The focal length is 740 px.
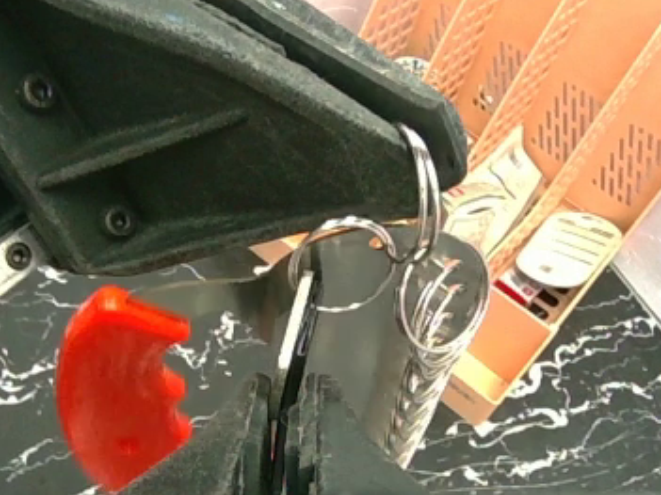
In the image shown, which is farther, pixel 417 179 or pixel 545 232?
pixel 545 232

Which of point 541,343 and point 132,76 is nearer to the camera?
point 132,76

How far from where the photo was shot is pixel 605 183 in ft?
2.627

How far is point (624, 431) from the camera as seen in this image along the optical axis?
2.175ft

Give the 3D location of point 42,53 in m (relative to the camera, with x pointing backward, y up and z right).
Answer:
(-0.146, 0.037, -0.056)

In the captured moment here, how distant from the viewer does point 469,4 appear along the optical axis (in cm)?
71.0

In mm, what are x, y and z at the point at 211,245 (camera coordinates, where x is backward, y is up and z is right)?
(-150, 0, -24)

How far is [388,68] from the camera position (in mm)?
126

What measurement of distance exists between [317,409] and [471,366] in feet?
1.886

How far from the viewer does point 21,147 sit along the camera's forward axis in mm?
144

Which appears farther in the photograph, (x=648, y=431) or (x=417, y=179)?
(x=648, y=431)

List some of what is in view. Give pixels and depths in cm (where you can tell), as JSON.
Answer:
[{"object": "ring", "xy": [426, 194]}, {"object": "red oval tag", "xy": [121, 384], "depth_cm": 15.5}, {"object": "small flat dark-and-silver key", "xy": [300, 324]}, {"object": "silver coil", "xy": [435, 319]}]

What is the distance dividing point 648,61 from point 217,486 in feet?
2.260

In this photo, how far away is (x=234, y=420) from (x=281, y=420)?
0.059ft

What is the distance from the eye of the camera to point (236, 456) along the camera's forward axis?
3.72 inches

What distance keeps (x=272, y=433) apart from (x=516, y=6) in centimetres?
71.4

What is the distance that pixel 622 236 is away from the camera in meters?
0.781

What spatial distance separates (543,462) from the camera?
24.54 inches
